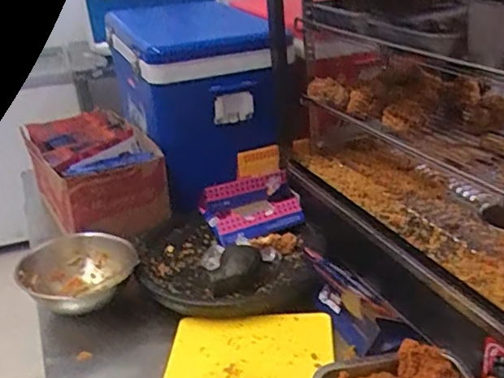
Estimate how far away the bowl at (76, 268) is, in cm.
97.5
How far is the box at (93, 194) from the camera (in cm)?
118.2
